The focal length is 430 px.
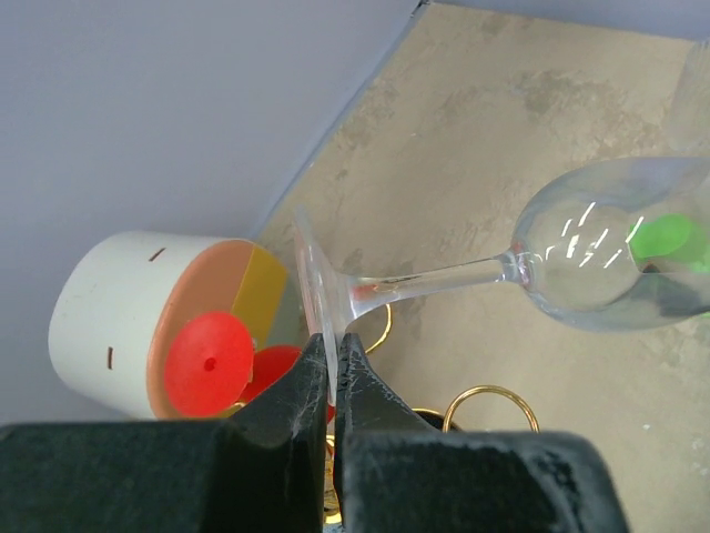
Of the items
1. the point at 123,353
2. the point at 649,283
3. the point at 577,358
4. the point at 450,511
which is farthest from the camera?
the point at 577,358

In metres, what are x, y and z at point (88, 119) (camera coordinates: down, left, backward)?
(-0.176, 0.318, -0.497)

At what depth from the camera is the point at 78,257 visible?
549mm

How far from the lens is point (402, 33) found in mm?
825

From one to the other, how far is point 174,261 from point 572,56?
663 mm

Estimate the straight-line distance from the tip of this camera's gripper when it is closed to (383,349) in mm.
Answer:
452

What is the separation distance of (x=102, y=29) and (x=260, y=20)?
0.219 metres

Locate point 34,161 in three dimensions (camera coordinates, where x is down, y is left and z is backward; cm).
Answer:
(-12.1, 36.2, -47.3)

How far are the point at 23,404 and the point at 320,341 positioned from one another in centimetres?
63.8

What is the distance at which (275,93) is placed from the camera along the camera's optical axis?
2.247ft

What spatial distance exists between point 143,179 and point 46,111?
133 mm

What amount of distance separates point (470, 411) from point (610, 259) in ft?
1.366

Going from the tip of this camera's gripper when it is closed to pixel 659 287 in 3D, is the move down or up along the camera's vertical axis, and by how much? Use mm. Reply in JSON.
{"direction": "up", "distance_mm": 19}

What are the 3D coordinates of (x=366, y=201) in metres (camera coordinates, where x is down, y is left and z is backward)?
(-0.110, -0.010, -0.697)

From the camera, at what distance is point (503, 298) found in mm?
563

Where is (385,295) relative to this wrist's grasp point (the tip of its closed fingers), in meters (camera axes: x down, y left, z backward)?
(-0.016, -0.017, -0.001)

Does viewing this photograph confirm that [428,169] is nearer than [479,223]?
No

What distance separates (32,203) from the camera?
1.602ft

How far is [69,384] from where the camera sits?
0.487 m

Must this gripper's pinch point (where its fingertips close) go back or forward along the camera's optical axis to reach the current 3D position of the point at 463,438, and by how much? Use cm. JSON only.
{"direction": "back", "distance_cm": 11.5}

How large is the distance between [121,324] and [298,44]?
505 millimetres

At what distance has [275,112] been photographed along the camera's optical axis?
2.293ft

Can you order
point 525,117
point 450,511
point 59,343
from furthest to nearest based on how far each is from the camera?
point 525,117
point 59,343
point 450,511

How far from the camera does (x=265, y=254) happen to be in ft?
1.738

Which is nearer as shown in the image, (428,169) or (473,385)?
(473,385)

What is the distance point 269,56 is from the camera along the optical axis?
2.126 ft

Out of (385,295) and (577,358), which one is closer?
(385,295)
